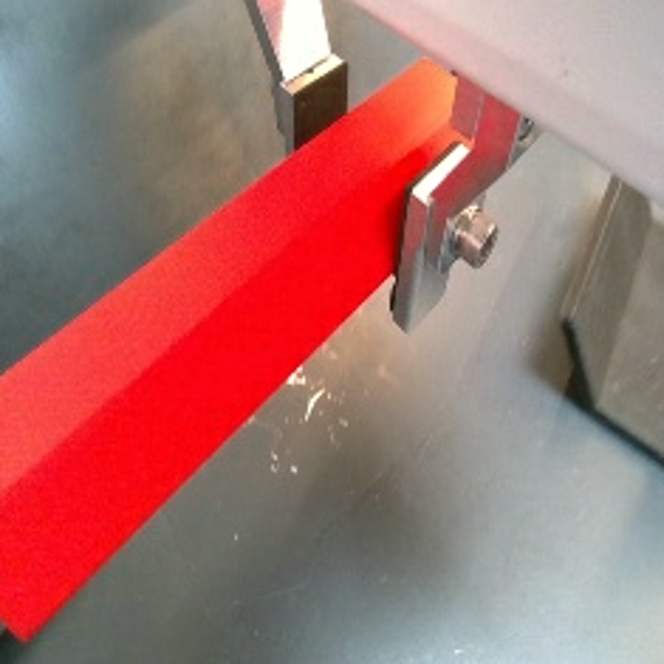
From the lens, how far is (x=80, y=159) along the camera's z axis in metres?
0.172

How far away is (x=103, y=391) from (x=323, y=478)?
11.5cm

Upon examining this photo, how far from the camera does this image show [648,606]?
0.167 meters

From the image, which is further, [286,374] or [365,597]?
[365,597]

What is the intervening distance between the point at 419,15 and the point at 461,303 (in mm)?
167

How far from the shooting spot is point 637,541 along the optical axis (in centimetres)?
17.8

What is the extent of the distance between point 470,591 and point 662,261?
183 millimetres

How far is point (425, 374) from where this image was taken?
213 mm

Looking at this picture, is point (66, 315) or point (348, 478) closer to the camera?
point (66, 315)

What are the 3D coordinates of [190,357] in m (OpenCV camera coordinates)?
(-0.030, 0.004, 0.095)

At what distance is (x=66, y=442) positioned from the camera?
0.082 meters

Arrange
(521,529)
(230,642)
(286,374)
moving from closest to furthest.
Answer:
(286,374), (230,642), (521,529)

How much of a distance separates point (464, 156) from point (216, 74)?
0.470 feet

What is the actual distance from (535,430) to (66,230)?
20.6 cm

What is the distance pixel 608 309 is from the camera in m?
0.211

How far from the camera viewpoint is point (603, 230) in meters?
0.209

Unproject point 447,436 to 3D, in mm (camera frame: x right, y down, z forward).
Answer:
(52, 35, 198)

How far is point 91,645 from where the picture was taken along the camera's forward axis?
15.5cm

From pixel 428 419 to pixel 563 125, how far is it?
0.144 meters

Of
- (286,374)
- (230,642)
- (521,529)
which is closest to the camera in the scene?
(286,374)

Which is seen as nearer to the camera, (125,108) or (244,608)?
(244,608)

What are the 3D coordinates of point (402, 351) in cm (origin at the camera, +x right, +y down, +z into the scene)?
(3.5, 0.7, 21.8)

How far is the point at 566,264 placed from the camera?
24.9 cm
